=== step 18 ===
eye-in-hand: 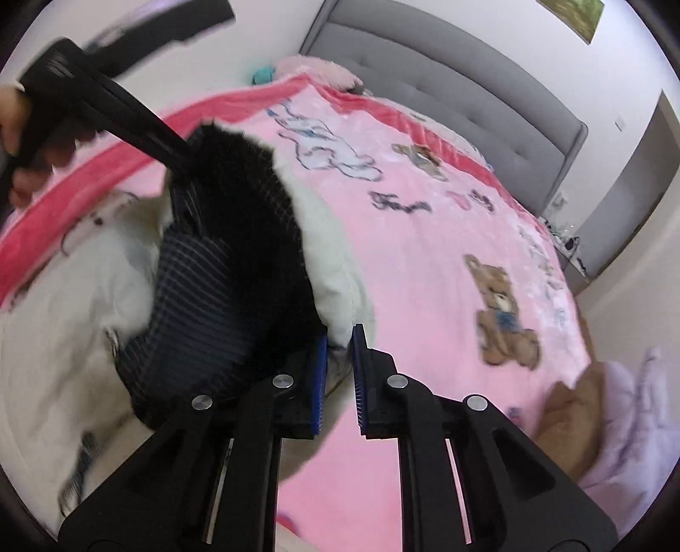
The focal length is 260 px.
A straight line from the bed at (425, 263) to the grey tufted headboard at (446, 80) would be 111.9 cm long.
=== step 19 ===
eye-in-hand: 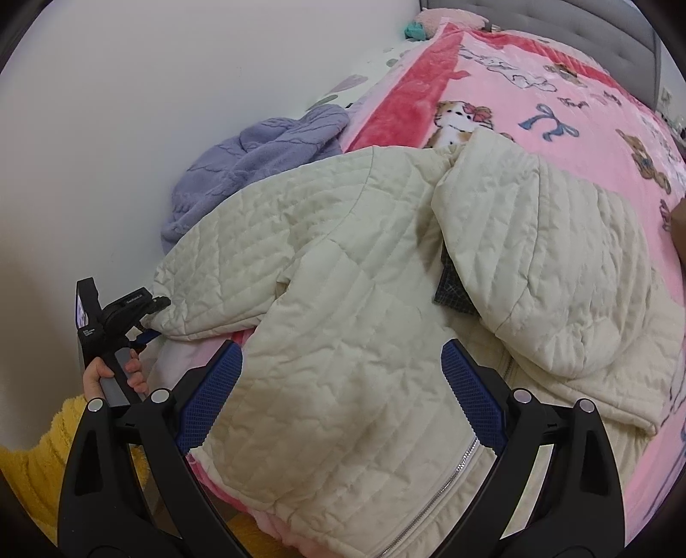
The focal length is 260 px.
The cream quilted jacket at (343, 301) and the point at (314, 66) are 73.3 cm apart.
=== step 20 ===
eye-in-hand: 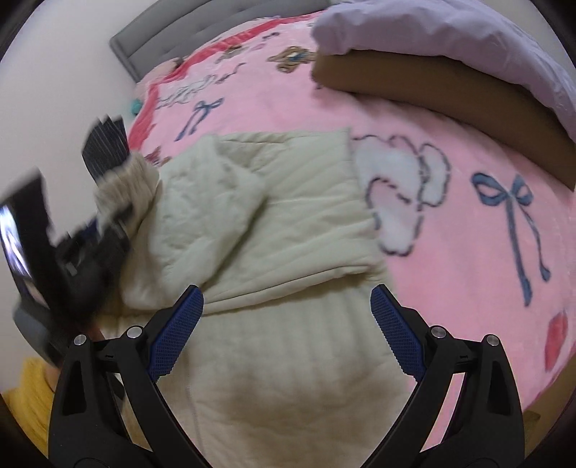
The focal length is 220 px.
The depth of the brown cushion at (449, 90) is 22.2 cm.
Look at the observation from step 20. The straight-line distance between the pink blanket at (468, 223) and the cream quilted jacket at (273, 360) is 27.9 cm.
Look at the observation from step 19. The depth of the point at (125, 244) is 36.7 cm.
